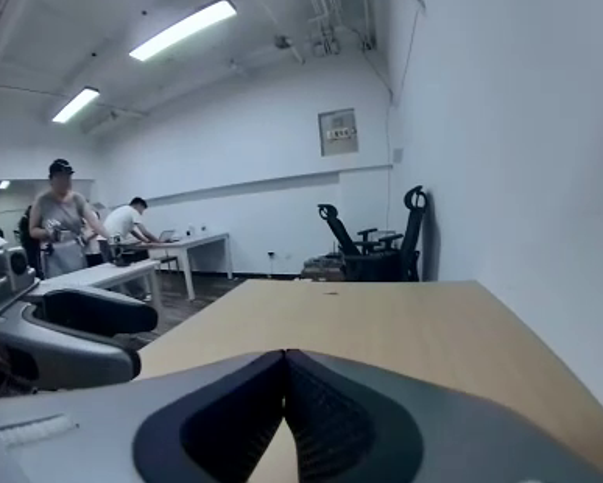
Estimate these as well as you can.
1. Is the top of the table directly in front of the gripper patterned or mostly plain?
The tabletop is mostly plain, with a light tan surface.
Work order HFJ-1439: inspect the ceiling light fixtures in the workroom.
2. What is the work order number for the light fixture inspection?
The work order number is HFJ-1439.
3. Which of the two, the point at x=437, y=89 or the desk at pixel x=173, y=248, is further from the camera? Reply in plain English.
The desk at pixel x=173, y=248 is the more distant one.
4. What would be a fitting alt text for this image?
A gripper's view across a bare table in a white-walled workroom, with people near other tables on the left.
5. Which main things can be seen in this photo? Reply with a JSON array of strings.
["gripper", "tables", "people", "black chairs", "laptop", "ceiling lights", "white walls"]
